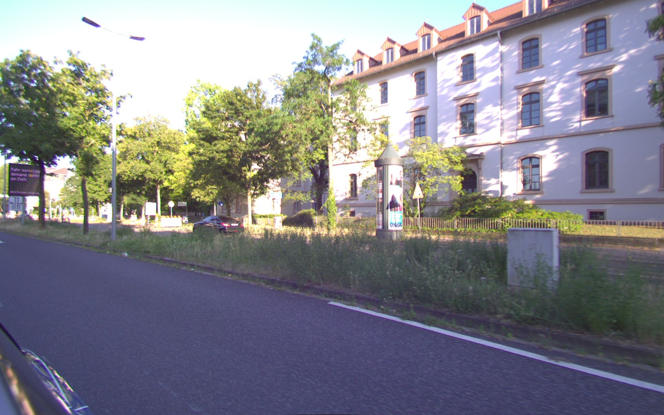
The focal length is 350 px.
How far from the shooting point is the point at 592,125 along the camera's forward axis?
2030 cm

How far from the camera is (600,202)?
19962 mm

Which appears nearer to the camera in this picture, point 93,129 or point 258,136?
point 93,129

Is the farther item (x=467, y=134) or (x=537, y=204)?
(x=467, y=134)

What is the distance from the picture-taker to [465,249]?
642cm

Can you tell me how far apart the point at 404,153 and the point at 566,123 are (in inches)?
440

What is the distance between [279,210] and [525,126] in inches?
1256

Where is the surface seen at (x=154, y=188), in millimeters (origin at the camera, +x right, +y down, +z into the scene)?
(-25443, -2611, 51050)

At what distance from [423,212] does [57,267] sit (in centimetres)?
1935

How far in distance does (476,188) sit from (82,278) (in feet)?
78.8

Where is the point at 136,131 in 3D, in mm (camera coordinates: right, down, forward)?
(-9988, -3830, 18085)

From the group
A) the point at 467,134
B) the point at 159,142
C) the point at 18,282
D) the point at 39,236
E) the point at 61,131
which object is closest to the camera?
the point at 18,282

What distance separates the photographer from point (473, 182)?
987 inches

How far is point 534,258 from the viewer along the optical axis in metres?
4.84

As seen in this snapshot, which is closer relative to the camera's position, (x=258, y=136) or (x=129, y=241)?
(x=129, y=241)

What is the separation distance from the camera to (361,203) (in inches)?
1244

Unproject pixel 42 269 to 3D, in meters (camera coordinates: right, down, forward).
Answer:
(-7.37, 1.59, 8.95)

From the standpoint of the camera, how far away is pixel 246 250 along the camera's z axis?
824cm

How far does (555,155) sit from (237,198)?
3592cm

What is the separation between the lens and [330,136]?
20403 mm

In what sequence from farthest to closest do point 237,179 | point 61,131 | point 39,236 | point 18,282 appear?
point 237,179, point 39,236, point 61,131, point 18,282

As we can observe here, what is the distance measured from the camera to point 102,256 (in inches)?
451

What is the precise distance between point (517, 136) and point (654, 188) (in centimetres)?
753
